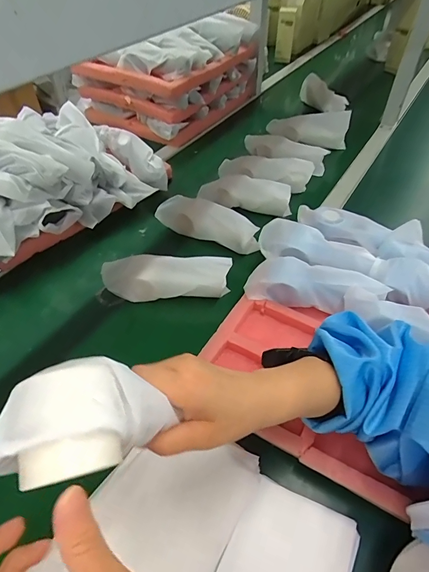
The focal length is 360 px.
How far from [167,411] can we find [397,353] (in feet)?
0.79

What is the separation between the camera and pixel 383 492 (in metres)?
0.37

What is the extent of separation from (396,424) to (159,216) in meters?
0.53

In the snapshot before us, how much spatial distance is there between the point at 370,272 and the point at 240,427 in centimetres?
36.0

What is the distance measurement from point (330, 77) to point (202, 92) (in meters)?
1.09

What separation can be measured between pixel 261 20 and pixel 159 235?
72.0 cm

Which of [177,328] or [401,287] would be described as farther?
[177,328]

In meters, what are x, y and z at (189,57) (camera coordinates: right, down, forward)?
(-0.058, -0.537, 0.848)

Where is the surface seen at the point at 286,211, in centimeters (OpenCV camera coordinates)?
(14.9, -15.4, 74.2)

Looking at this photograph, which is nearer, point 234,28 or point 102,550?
point 102,550

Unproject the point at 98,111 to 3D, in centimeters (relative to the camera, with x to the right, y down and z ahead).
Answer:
(-33.2, -49.8, 102.7)

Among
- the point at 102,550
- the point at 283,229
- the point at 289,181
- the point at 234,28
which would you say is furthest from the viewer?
the point at 234,28

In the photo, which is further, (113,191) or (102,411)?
(113,191)

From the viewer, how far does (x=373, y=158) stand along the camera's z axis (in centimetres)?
102.5

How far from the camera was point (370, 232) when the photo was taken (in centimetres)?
61.7

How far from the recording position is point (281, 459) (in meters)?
0.43

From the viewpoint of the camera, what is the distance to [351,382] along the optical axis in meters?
0.34

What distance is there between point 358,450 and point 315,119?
2.610ft

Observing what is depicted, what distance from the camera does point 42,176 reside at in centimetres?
60.7

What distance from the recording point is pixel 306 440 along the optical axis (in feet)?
1.35

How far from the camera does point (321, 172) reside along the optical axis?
34.29 inches

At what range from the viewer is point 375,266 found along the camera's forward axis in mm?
550

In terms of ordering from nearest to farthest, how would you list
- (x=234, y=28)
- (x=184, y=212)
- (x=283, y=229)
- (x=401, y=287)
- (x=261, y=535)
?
(x=261, y=535), (x=401, y=287), (x=283, y=229), (x=184, y=212), (x=234, y=28)
